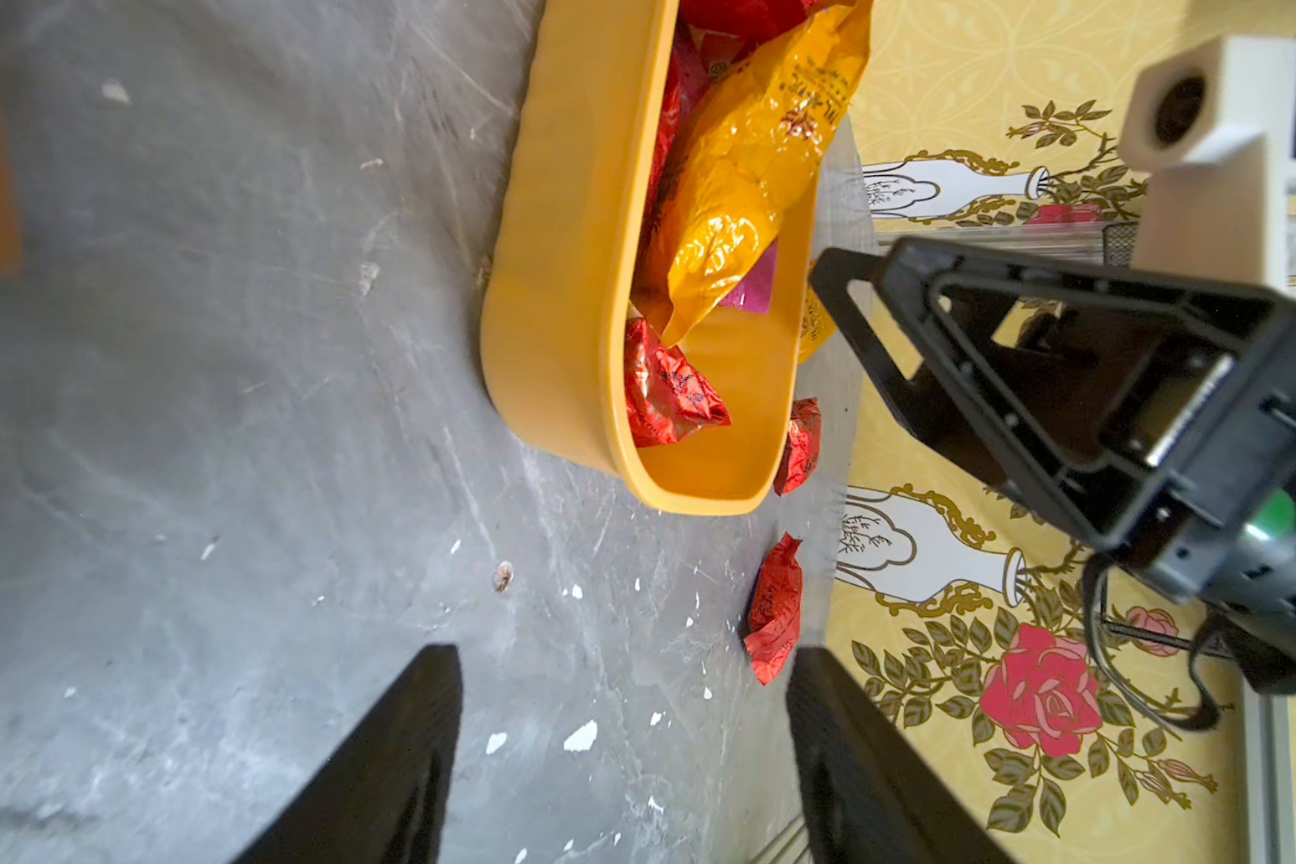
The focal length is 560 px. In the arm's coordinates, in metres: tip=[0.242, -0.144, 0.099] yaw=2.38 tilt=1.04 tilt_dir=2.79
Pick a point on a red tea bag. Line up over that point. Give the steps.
Red tea bag: at (776, 600)
Going straight down, the gripper lands at: (308, 544)
Offset right in the picture: about 0.343 m
Offset up in the picture: about -0.165 m
Picture right, in the arm's axes = (cos(yaw), sin(yaw)) = (cos(2.38), sin(2.38)) = (-0.724, 0.690)
Picture up, in the arm's axes = (-sin(yaw), cos(yaw)) = (-0.690, -0.724)
Move = offset right * picture right + offset up * picture up = 0.343 * (-0.724, 0.690) + (-0.165) * (-0.690, -0.724) = (-0.134, 0.356) m
Goal = tip + move = (0.242, -0.144) + (-0.134, 0.356) = (0.108, 0.212) m
Length of the move = sqrt((-0.134)^2 + 0.356^2) = 0.380 m
Lined up already (within 0.02 m)? 0.380 >= 0.02, so no
